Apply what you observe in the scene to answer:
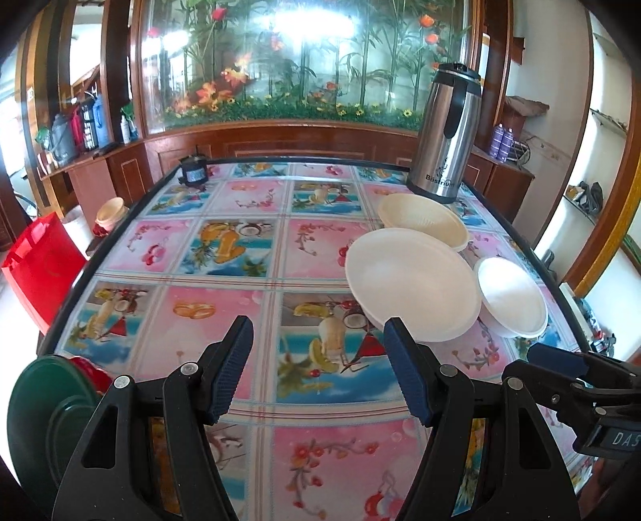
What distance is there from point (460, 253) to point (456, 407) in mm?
359

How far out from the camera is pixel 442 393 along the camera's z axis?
6.5 cm

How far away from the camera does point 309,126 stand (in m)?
1.069

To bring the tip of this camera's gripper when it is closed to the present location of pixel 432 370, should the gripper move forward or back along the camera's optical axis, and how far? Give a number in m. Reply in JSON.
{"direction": "back", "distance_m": 0.056}

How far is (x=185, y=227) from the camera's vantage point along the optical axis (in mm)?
359

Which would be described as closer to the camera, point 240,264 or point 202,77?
point 240,264

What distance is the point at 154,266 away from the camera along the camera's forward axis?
29.2 cm

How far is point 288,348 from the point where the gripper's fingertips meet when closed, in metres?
0.112

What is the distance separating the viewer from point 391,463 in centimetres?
14.6

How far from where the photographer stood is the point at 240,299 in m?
0.265

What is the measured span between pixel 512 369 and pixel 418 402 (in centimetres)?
7.4

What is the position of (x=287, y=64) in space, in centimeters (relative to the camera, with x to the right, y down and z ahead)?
(-14.7, -96.5, 91.7)

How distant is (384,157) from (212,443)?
1348mm

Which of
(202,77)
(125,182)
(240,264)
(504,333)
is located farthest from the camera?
(125,182)

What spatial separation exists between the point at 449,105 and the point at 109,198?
1.586m

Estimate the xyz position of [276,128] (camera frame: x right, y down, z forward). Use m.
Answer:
(-0.201, -0.651, 1.069)

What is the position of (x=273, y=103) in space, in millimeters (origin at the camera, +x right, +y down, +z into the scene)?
(-224, -801, 1048)

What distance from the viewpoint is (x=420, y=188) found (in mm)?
480

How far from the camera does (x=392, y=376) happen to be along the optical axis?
209mm

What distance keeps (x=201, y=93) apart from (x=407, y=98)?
1.082 m

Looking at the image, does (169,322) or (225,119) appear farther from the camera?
(225,119)

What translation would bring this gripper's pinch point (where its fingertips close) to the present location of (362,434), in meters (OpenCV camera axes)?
(0.038, 0.109, 0.037)

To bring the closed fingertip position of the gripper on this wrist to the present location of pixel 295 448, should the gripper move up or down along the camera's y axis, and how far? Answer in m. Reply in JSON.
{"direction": "down", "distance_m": 0.114}

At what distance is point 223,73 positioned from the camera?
88.2cm

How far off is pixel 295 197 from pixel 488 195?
4.344 feet

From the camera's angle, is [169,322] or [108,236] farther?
[108,236]

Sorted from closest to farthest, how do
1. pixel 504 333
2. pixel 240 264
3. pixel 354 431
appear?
1. pixel 354 431
2. pixel 504 333
3. pixel 240 264
